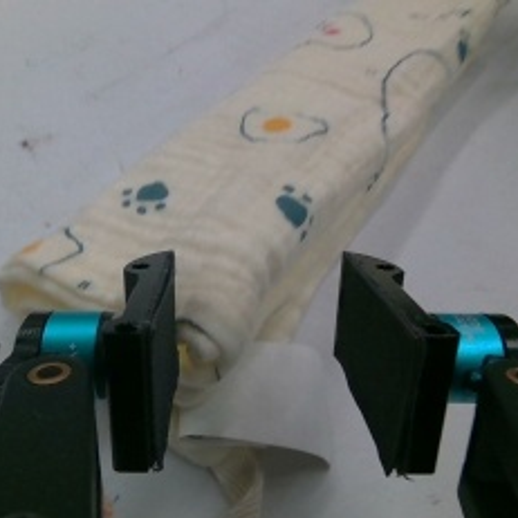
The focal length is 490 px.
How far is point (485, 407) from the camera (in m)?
0.07
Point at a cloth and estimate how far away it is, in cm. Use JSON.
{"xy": [252, 196], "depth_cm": 15.0}
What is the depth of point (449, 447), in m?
0.14
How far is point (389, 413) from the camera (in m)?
0.08
